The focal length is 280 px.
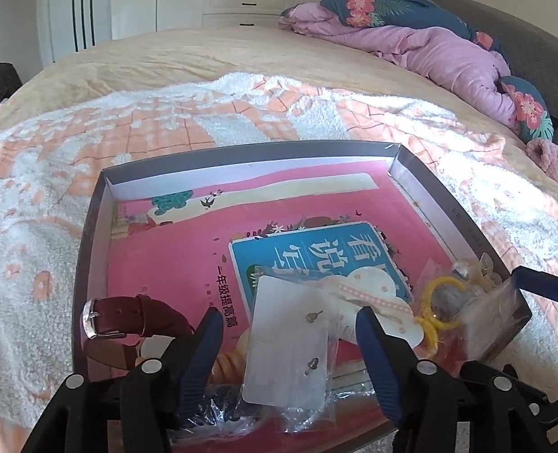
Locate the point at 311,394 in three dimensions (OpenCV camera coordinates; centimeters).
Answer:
(1.5, 7.6, 10.9)

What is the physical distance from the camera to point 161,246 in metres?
0.19

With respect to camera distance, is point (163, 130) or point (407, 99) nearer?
point (163, 130)

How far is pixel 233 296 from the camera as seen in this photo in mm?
170

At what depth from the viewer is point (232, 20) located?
6.298 ft

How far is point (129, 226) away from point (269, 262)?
119 mm

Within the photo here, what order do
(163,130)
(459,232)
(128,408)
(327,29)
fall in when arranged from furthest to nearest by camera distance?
(327,29) → (163,130) → (459,232) → (128,408)

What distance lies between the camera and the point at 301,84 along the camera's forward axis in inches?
15.39

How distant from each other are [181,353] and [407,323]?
0.384 feet

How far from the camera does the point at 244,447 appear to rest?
10.9 cm

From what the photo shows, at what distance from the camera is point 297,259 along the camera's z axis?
195 millimetres

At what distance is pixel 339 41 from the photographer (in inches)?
44.12

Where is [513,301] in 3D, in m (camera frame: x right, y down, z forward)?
(0.176, 0.052, 0.147)

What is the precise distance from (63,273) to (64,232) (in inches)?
1.74

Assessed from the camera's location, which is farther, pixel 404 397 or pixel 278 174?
pixel 278 174

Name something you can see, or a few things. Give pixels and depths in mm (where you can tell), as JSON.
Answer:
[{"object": "white earring card", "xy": [288, 346], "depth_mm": 118}, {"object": "cream hair clip", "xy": [372, 300]}, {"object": "maroon watch strap", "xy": [127, 319], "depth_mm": 89}, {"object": "shallow grey tray", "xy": [84, 274], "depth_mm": 137}, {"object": "yellow ring", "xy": [440, 300]}]

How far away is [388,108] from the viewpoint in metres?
0.45
